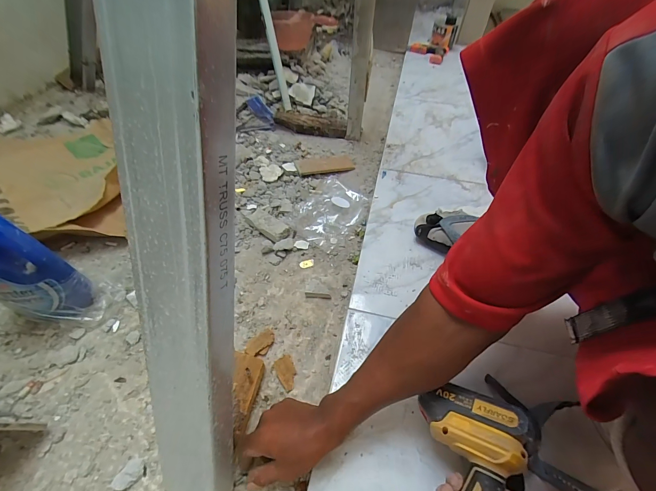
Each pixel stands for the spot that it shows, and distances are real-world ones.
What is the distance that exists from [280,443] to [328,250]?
1.146 feet

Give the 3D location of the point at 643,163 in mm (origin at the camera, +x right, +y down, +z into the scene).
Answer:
(170, -44, 164)

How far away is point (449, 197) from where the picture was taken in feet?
2.265

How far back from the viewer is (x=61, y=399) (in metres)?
0.442

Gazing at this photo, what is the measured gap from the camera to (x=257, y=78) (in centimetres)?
100.1

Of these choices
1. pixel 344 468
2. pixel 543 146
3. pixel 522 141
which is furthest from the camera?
pixel 344 468

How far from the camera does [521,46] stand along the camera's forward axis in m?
0.244

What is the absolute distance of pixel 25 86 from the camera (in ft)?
3.211

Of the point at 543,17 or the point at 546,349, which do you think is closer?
the point at 543,17

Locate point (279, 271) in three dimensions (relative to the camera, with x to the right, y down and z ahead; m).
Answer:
(-0.094, 0.050, 0.590)

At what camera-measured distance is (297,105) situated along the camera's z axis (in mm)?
945

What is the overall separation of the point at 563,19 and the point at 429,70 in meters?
1.008

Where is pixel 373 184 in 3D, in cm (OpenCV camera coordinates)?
(11.0, -14.9, 74.5)

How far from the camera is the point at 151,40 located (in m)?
0.166

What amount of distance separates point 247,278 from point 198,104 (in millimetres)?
441

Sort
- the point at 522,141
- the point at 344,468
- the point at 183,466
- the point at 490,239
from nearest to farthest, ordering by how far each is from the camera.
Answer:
the point at 490,239, the point at 522,141, the point at 183,466, the point at 344,468

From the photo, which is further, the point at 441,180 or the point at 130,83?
the point at 441,180

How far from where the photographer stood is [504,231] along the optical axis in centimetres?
25.2

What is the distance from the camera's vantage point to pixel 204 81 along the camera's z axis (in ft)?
0.553

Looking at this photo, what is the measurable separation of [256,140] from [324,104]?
0.865ft

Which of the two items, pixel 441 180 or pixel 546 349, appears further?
pixel 441 180

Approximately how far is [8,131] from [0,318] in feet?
2.342

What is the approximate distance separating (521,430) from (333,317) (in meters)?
0.294
